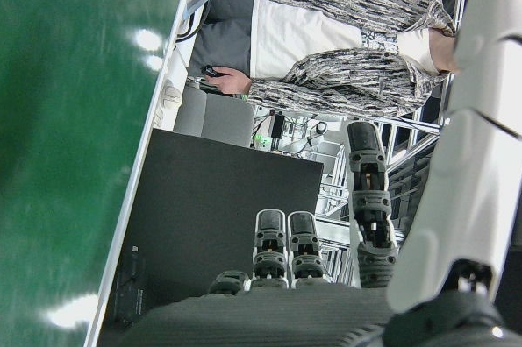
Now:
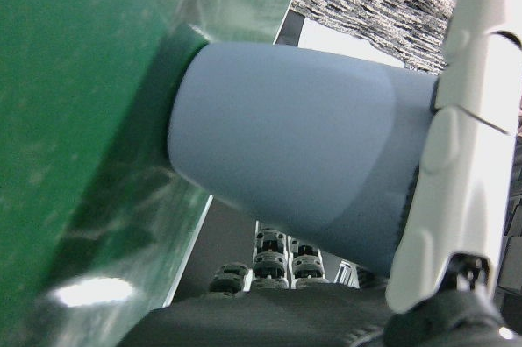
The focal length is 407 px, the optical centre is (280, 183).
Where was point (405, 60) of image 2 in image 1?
[361, 25]
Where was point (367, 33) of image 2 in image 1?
[319, 4]
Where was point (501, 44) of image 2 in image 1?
moved
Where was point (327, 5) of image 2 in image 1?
out of view
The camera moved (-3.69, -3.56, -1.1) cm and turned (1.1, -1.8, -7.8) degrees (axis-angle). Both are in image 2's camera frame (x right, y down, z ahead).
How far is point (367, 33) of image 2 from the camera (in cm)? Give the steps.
Match in image 1: (319, 4)
Lens distortion: small
Corrected for the turn = (319, 4) rotated by (-1.1, 1.8, 7.8) degrees = (355, 20)
Parallax in y = 20 − 33 = -13 px
Pixels from centre = 20 − 183 = -163 px
Depth = (focal length × move down − pixels from centre × move ahead) / parallax = (407 × (-3.56) − (-163) × (-1.1)) / (-13) = (-1448.92 − 179.3) / (-13) = -1628.22 / (-13) = 125.2 cm
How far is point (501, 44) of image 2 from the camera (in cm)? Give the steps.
Match in image 1: it moved, so can't triangulate
Estimated depth ≈ 9.5 cm
